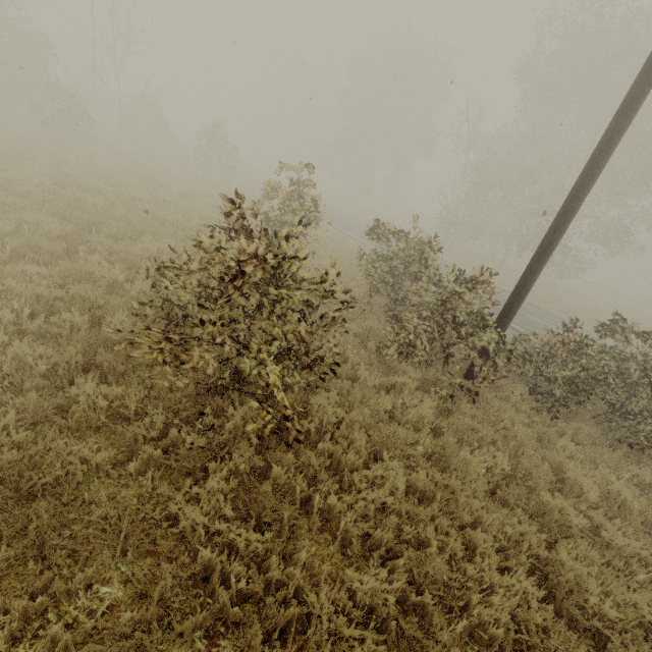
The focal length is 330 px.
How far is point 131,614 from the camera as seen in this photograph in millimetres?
2586

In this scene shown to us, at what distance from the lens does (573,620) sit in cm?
374

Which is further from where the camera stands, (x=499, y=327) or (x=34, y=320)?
(x=499, y=327)

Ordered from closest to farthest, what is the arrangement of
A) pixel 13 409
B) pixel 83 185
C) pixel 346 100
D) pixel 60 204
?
pixel 13 409 < pixel 60 204 < pixel 83 185 < pixel 346 100

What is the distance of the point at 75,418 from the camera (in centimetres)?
387

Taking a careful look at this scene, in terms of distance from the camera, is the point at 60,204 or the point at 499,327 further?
the point at 60,204

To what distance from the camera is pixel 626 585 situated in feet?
13.8

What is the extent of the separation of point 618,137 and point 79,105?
2406 centimetres

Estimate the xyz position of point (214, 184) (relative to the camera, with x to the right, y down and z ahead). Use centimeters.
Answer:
(-635, -803, 1855)

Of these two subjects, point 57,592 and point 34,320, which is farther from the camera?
point 34,320

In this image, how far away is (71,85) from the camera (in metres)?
28.7

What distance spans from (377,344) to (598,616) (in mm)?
5446

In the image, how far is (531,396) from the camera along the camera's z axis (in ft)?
25.6

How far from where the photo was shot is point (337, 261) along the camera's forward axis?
12852mm

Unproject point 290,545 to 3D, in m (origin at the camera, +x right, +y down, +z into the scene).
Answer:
(-0.39, 2.42, 3.59)

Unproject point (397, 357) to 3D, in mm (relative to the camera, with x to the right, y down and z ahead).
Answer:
(1509, 653, 6852)

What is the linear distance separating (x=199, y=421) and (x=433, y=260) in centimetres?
701

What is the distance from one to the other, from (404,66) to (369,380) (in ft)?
114

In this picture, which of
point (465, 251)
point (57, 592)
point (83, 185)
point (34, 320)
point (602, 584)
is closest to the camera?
point (57, 592)

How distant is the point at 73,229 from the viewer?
24.5ft

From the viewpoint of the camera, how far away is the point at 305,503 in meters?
4.06
